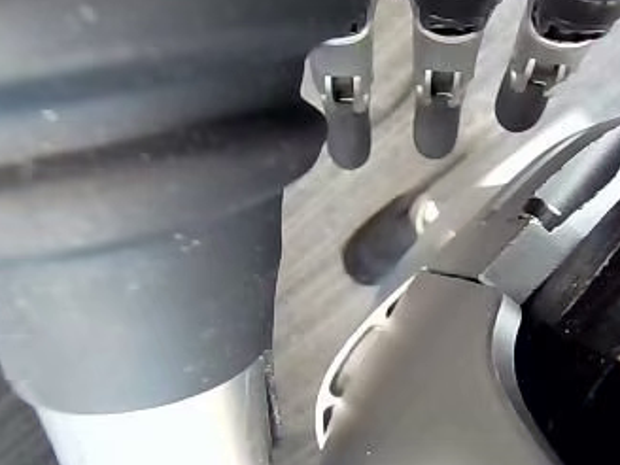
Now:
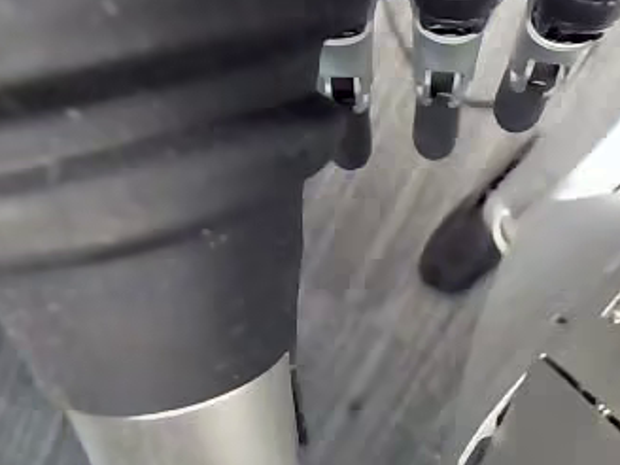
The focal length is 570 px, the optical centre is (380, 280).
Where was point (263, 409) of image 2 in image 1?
on the gripper
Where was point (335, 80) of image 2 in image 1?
on the gripper
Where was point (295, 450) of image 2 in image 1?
on the gripper
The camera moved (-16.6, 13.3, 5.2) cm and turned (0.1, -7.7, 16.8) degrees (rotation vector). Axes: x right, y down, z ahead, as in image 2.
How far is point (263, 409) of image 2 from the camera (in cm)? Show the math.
Match in image 1: it moves with the camera, so can't triangulate
Depth: about 7.0 cm
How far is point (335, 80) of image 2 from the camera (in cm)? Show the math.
Match in image 1: it moves with the camera, so can't triangulate
Depth: about 14.9 cm
